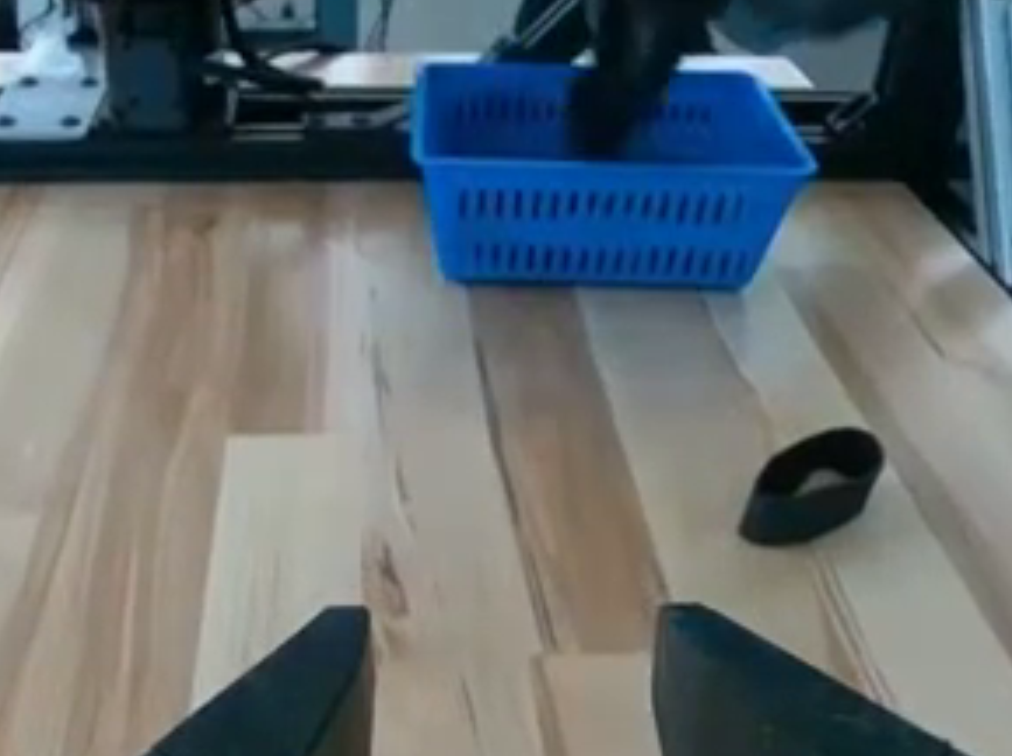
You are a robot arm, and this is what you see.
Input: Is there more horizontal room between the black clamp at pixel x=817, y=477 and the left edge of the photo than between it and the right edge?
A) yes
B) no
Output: A
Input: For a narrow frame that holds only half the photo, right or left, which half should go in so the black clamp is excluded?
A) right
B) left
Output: B
